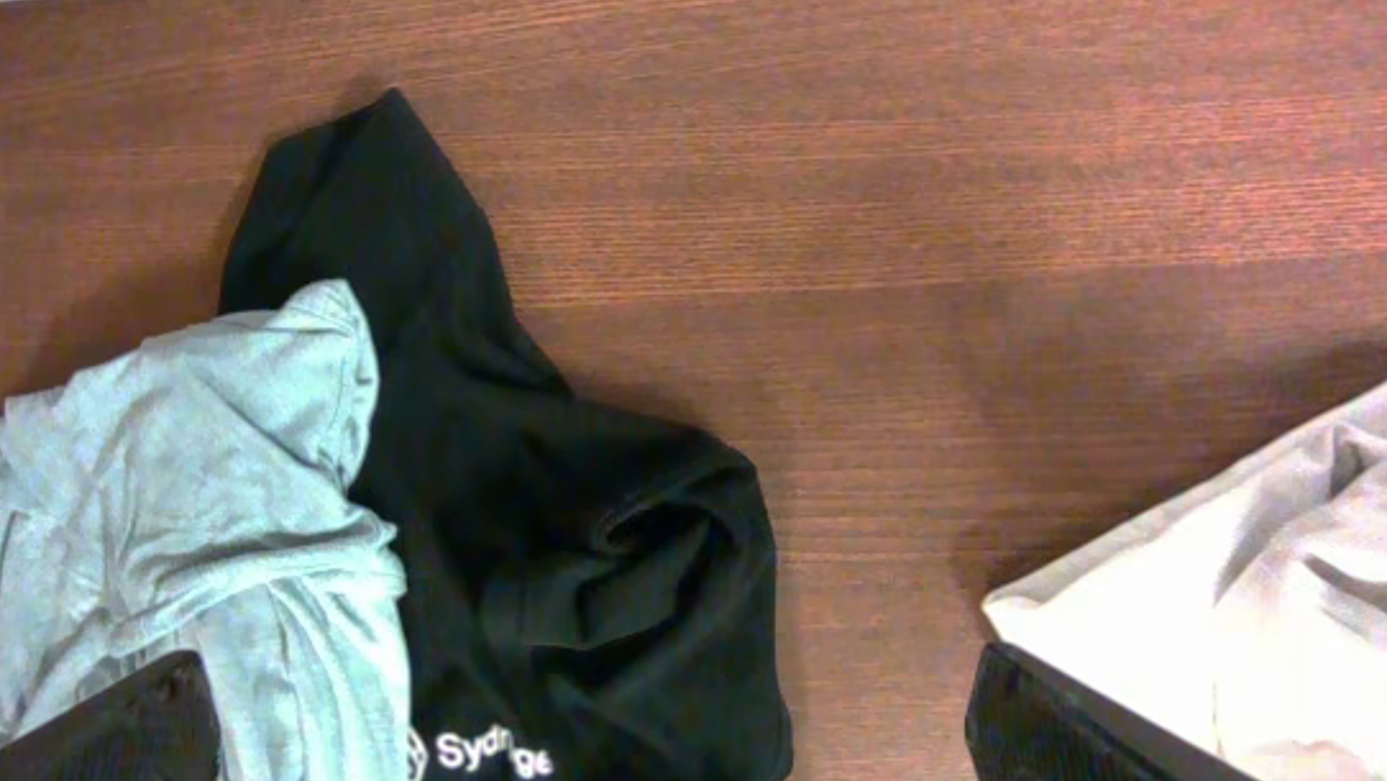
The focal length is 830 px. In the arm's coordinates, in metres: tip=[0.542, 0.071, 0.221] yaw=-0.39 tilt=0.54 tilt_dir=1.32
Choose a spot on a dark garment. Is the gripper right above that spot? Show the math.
Dark garment: at (577, 510)
Spot straight below the gripper: (641, 542)
Offset right in the picture: about -0.023 m
Offset up in the picture: about 0.010 m
Picture right, in the arm's axes = (cos(yaw), sin(yaw)) = (cos(-0.39), sin(-0.39)) = (0.925, -0.380)
Picture up, in the arm's axes = (-sin(yaw), cos(yaw)) = (0.380, 0.925)
Move = offset right * picture right + offset up * picture up = -0.023 * (0.925, -0.380) + 0.010 * (0.380, 0.925) = (-0.017, 0.018) m
Target = tip + move = (0.542, 0.071) + (-0.017, 0.018) = (0.525, 0.089) m
Distance to move = sqrt((-0.017)^2 + 0.018^2) = 0.025 m
Lined up (within 0.02 m)? 0.025 >= 0.02, so no
